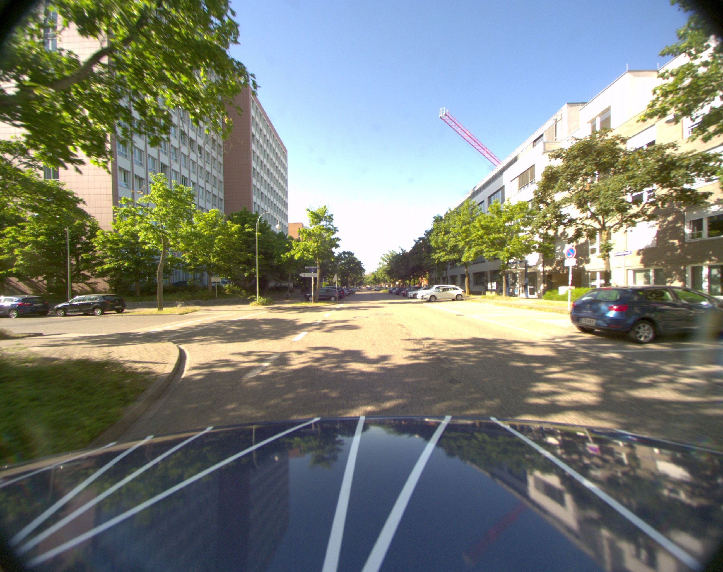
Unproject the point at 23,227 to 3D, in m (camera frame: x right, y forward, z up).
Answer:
(-30.36, 22.69, 5.50)

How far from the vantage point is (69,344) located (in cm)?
829

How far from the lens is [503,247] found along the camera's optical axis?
2209 centimetres

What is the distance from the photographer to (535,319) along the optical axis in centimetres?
1162

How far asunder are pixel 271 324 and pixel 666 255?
2266 cm

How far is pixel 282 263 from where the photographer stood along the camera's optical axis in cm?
2785

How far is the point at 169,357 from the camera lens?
616 centimetres

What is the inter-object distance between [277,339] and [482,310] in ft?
43.2

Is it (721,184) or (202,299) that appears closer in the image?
(721,184)

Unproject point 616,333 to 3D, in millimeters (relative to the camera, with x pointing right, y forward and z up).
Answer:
(6343, 6366, -1122)

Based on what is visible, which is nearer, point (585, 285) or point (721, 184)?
point (721, 184)

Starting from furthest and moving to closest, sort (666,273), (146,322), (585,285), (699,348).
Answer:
(585,285) → (666,273) → (146,322) → (699,348)

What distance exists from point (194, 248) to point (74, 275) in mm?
13763

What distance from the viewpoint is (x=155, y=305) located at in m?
22.2

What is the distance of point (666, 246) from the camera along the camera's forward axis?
15.0 metres

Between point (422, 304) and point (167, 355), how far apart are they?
19.5 meters

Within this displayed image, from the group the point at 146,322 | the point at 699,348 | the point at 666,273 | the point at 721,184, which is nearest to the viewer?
the point at 699,348

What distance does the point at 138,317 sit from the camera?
16.7 metres

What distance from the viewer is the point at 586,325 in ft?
22.8

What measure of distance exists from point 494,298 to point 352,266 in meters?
46.1

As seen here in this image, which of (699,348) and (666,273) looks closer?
(699,348)

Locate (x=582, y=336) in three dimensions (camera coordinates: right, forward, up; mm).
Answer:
(6730, 7793, -1447)

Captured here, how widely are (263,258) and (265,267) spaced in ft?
3.54
